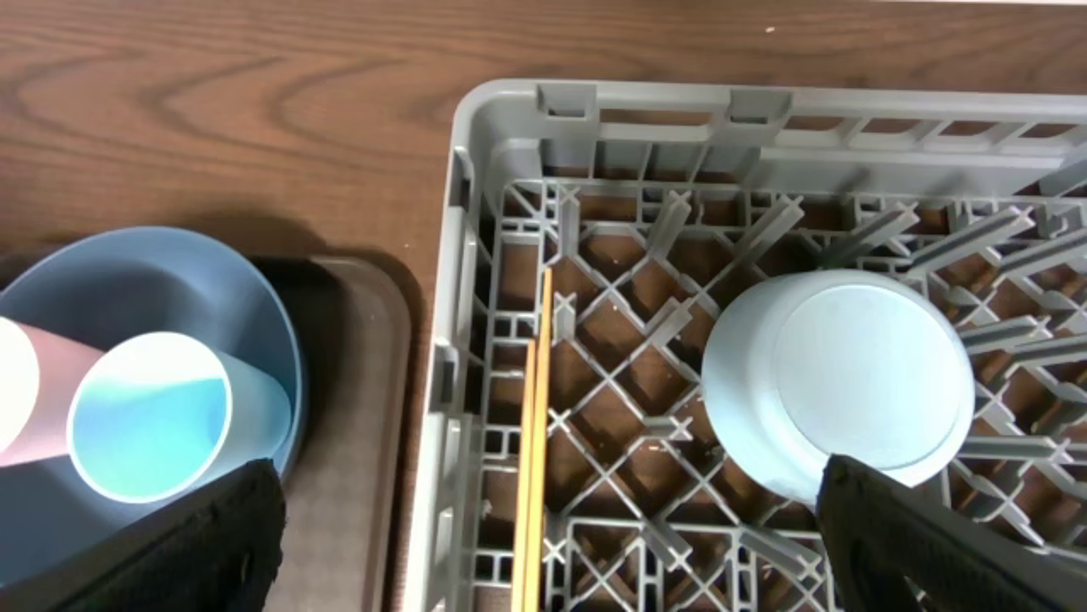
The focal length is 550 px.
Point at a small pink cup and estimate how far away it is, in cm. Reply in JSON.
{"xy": [46, 362], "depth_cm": 26.5}
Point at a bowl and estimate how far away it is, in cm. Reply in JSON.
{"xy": [138, 281], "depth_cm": 34.6}
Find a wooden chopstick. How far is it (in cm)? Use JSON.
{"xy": [530, 362], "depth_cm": 31.8}
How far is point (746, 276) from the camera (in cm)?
33.7
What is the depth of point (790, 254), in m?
0.341
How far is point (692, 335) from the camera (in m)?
0.331
